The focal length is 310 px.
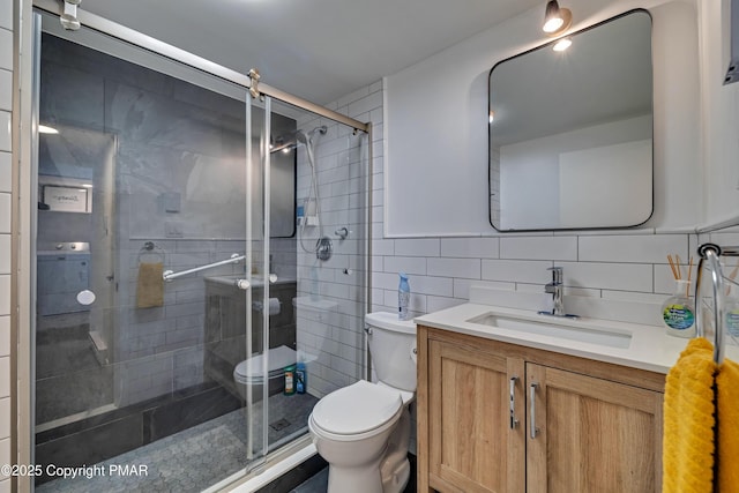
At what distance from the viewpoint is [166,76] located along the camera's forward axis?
67.4 inches

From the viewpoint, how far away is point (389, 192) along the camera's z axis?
1.97 m

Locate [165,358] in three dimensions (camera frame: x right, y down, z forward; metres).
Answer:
(-1.25, 0.69, 1.92)

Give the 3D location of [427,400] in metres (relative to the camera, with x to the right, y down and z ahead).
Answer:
(0.23, 0.60, 1.21)

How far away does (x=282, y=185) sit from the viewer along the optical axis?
6.82ft

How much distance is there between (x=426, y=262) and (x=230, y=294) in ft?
4.02

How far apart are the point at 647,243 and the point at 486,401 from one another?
835 millimetres

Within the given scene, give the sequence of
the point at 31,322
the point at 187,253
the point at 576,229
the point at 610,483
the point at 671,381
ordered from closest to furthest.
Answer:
1. the point at 671,381
2. the point at 610,483
3. the point at 31,322
4. the point at 576,229
5. the point at 187,253

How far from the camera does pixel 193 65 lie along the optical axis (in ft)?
4.58

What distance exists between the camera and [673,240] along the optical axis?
1106 mm

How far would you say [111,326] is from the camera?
1704mm

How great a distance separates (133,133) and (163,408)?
1.61 meters

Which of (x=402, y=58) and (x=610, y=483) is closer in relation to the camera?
(x=610, y=483)

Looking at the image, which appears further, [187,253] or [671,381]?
[187,253]

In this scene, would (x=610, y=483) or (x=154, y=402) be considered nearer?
(x=610, y=483)

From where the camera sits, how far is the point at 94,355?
165cm

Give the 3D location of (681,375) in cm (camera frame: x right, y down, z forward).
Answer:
(42, 17, 42)

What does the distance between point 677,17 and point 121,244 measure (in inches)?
106

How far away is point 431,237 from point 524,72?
2.93 ft

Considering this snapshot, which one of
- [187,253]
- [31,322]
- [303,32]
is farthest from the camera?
[187,253]

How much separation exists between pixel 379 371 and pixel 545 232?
1.06m

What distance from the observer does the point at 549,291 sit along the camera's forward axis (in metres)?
1.27

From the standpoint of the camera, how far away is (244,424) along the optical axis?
1.82 meters
